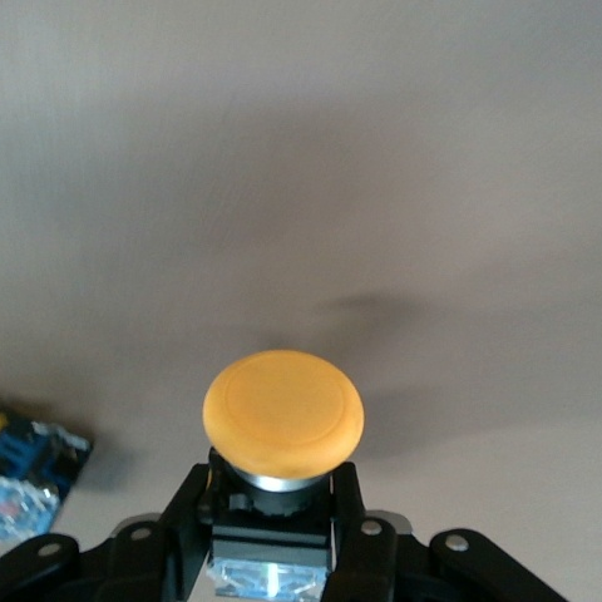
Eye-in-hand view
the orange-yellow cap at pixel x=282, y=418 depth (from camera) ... 4.7 inches
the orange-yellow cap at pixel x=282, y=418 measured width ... 1.6 inches
